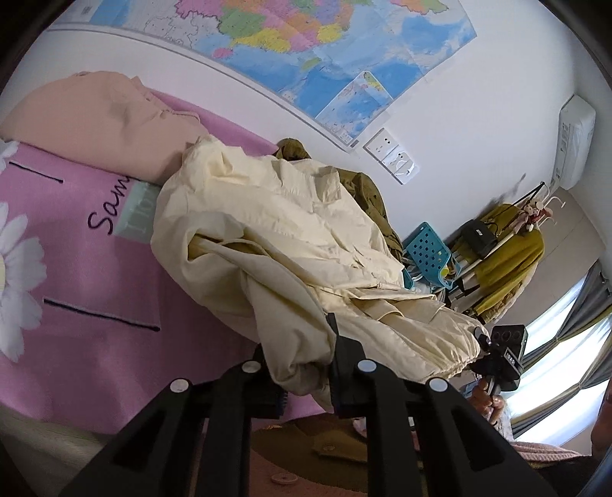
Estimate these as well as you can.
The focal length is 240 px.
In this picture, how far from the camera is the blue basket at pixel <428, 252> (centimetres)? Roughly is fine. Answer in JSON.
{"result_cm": 97}
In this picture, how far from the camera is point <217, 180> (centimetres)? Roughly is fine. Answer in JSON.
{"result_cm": 22}
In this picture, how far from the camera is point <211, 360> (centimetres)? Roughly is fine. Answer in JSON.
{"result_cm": 19}
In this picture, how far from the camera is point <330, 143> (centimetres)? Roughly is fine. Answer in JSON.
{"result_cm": 56}
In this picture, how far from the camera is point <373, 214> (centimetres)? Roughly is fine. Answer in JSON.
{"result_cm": 58}
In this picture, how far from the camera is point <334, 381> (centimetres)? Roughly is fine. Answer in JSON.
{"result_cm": 8}
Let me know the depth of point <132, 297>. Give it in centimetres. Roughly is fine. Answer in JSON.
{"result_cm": 17}
